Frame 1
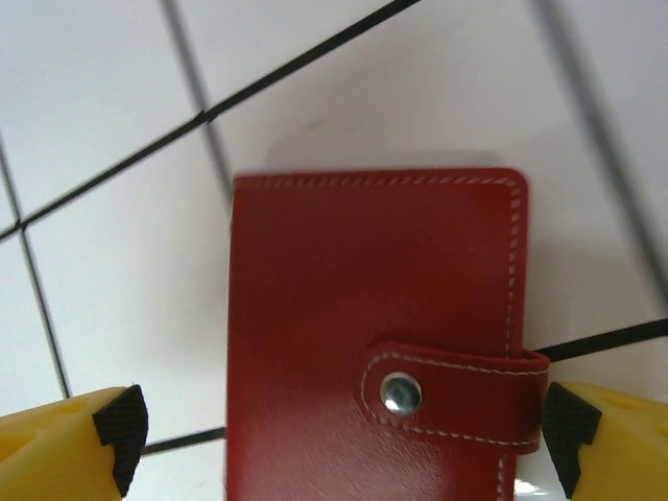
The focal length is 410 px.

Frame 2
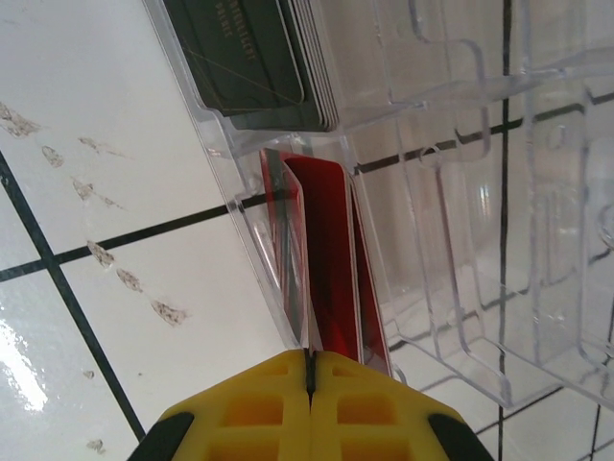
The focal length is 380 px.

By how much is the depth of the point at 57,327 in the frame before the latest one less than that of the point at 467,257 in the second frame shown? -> 34 mm.
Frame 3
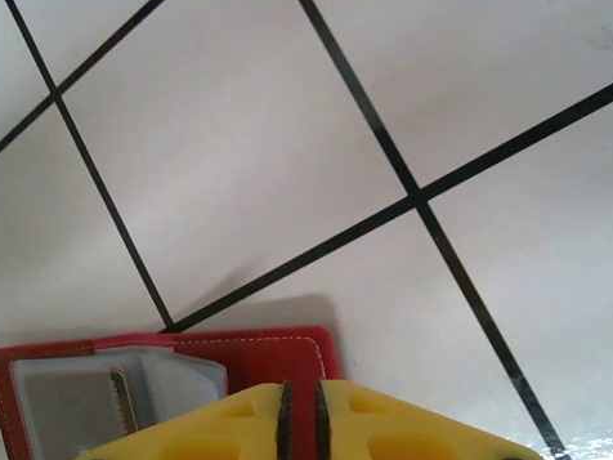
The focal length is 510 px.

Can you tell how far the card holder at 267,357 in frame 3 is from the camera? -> 165 mm.
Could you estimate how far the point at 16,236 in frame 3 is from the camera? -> 207 mm.
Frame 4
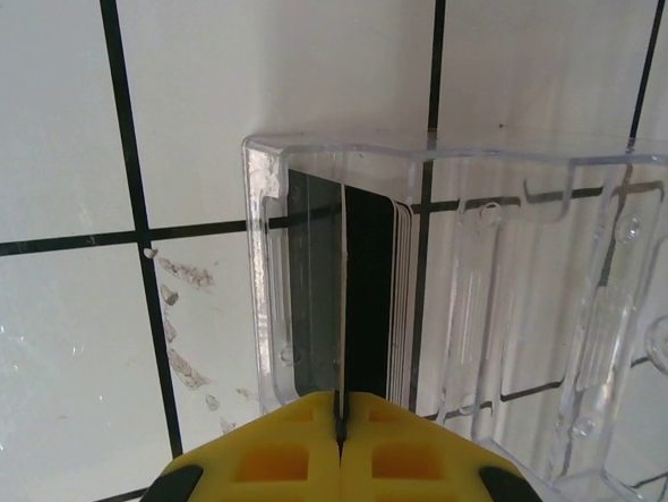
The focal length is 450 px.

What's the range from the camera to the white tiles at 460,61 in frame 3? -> 136 mm.
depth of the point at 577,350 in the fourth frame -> 225 mm.
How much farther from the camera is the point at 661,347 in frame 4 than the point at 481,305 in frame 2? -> 36 mm.
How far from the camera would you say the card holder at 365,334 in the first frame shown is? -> 102 mm.
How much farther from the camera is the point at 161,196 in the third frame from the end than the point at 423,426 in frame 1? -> 41 mm.
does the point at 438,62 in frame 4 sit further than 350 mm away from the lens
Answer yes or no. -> No.
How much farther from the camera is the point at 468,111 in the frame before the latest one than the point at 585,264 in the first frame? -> 39 mm.
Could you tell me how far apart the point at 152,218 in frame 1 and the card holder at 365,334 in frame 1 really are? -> 90 mm.
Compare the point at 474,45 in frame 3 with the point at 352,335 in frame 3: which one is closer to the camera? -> The point at 474,45 in frame 3.
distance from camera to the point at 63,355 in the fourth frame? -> 142 mm.
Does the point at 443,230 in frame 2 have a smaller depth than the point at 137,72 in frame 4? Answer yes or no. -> No.
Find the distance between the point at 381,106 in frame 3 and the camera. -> 145 mm.
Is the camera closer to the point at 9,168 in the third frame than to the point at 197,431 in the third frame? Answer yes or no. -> No.
